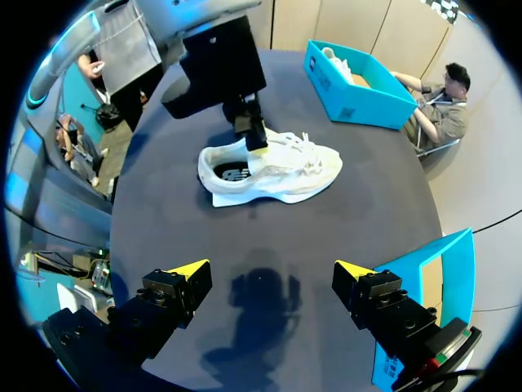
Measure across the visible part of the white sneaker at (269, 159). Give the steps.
Real span ≈ 12.4 cm
Edge pixels: (268, 129), (271, 197)
Span in pixels = √((271 - 268)² + (197 - 129)²) = 68 px
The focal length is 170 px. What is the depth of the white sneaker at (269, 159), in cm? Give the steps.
Depth = focal length × real span / span in pixels = 170 × 12.4 / 68 = 31.0 cm
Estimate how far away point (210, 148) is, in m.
0.26
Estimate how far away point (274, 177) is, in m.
0.28
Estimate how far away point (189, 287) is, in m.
0.08
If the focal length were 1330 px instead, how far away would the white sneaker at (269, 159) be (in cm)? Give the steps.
Depth = focal length × real span / span in pixels = 1330 × 12.4 / 68 = 242.5 cm
